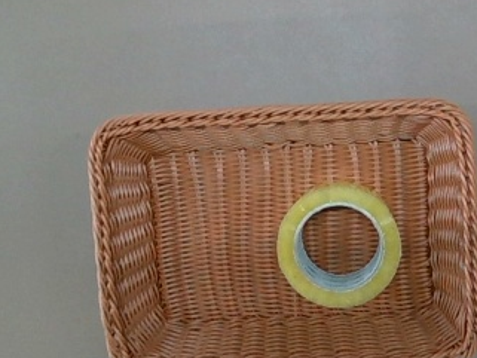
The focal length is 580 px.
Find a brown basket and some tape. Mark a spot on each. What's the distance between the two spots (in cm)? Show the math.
Brown basket: at (193, 190), depth ~ 56.7 cm
Tape: at (329, 290), depth ~ 51.7 cm
Offset across the image ~ 15.8 cm
Depth offset = 56.7 - 51.7 = 5.0 cm
Straight-line distance = sqrt(offset across the image**2 + depth offset**2) = sqrt(15.8**2 + 5.0**2) = 16.6 cm
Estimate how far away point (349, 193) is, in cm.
51.8
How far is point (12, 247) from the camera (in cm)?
58.0
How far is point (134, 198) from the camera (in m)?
0.548
